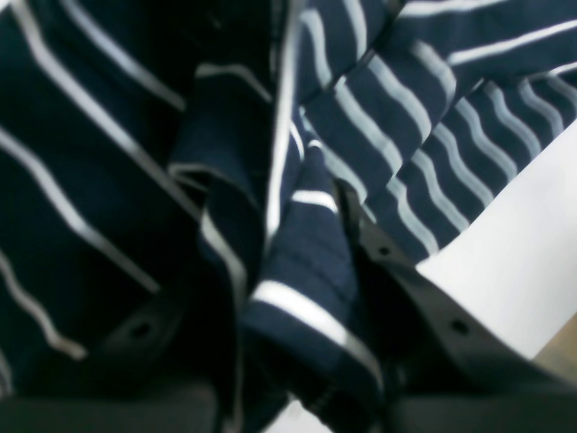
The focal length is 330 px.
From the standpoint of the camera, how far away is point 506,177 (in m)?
0.194

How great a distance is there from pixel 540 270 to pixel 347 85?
185mm

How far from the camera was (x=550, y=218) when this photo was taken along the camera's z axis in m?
0.218

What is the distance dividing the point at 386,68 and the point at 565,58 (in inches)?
5.16

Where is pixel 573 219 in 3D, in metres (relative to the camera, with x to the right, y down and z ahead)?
(0.204, 0.002, 0.221)

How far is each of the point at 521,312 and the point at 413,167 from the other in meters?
0.131

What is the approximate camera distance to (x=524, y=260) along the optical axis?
0.702 feet

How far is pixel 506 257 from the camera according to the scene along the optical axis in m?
0.211

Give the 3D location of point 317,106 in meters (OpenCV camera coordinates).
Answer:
(0.015, -0.055, 0.164)

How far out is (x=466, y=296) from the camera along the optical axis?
20.5cm

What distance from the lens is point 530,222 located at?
0.215 m

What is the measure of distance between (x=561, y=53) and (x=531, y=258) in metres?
0.133

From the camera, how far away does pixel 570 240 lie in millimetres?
221

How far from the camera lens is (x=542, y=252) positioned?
217 mm

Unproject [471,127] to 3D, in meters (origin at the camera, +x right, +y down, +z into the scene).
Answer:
(0.110, -0.053, 0.190)

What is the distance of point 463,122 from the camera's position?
190 millimetres

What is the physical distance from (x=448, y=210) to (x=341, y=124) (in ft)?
0.263
